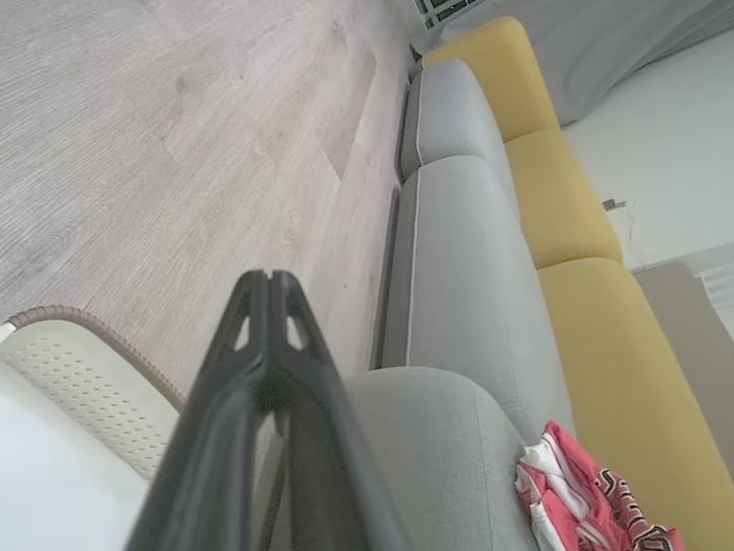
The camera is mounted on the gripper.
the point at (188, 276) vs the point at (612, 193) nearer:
point at (188, 276)
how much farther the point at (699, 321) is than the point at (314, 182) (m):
0.78
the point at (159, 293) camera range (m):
0.68
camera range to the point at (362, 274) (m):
1.41
